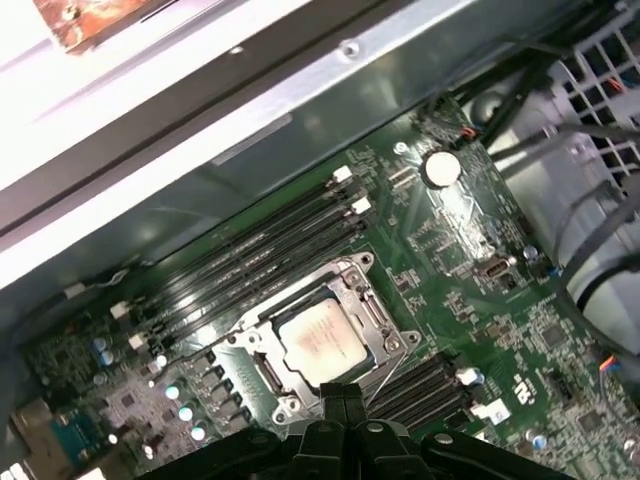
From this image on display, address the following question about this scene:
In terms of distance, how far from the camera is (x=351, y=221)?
0.775ft

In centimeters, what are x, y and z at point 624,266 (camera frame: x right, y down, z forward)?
(19.2, 1.4, 24.5)

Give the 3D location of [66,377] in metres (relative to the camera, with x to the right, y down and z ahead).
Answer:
(-0.154, 0.082, 0.240)

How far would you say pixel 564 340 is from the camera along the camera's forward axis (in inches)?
9.47

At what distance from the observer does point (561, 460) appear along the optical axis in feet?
0.794

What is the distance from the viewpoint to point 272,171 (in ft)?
0.621

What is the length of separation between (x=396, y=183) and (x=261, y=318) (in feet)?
0.373

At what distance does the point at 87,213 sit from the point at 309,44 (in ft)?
0.203

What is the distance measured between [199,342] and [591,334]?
23.5 cm

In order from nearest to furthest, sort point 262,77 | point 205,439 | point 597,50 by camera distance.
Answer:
point 262,77, point 597,50, point 205,439

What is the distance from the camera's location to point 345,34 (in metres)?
0.087

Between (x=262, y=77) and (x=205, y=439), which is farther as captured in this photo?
(x=205, y=439)

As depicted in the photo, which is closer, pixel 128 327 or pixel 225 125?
pixel 225 125

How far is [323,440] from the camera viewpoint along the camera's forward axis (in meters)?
0.101

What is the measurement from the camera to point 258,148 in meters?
0.142

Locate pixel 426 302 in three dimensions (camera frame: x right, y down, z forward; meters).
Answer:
(0.065, 0.035, 0.240)

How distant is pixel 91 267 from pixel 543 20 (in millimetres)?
265

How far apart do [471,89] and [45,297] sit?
26.4 centimetres

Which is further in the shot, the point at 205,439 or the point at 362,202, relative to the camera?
the point at 205,439

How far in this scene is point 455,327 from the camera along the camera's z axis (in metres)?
0.240

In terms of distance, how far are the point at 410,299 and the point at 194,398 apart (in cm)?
14.4

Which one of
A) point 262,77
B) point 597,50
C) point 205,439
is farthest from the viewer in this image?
point 205,439

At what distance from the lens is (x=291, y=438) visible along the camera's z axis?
111mm
